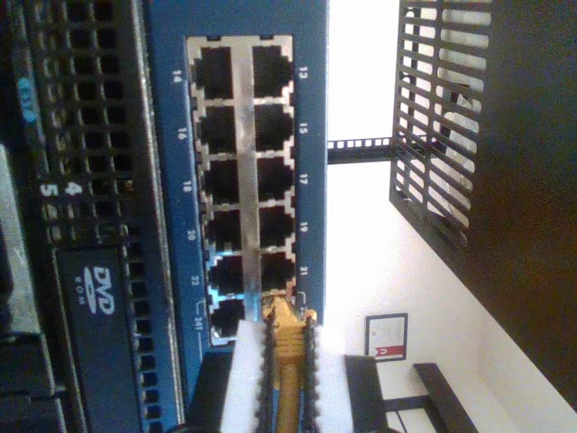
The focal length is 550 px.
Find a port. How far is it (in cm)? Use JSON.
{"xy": [273, 124], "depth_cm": 14.4}
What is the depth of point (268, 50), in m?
0.136
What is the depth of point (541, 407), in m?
3.863
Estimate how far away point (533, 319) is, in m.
0.340
